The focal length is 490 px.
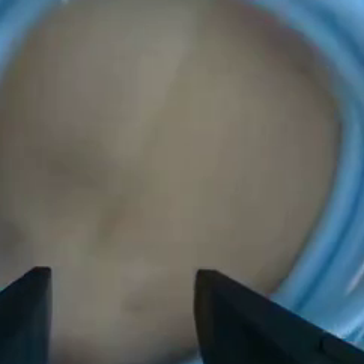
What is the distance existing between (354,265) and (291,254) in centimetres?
1.5

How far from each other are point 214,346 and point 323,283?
0.161 feet

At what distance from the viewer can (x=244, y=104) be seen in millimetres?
119

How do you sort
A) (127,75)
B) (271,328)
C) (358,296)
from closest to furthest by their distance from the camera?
(271,328)
(127,75)
(358,296)

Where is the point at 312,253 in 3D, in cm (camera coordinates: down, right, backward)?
(1.9, 3.3, -13.6)

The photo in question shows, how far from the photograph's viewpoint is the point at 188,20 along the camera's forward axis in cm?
10.8

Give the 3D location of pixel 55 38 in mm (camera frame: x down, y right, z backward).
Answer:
(-29, -26, -97)

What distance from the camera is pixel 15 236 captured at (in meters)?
0.106

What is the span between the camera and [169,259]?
124mm

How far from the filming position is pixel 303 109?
0.126 metres

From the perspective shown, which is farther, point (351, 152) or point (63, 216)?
point (351, 152)

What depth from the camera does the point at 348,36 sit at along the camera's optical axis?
4.68 inches

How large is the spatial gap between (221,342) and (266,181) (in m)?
0.049

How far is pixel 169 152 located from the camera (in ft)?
0.377

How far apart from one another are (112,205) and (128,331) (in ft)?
0.118

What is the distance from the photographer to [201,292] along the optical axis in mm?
103

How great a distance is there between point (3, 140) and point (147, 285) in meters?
0.052

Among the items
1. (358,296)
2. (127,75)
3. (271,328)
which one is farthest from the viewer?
(358,296)

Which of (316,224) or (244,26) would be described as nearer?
(244,26)

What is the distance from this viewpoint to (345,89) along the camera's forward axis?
0.126 m

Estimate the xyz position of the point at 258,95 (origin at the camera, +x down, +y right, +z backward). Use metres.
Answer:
(-0.020, 0.017, -0.120)

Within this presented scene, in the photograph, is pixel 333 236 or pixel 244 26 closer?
pixel 244 26

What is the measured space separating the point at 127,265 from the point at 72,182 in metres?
0.026
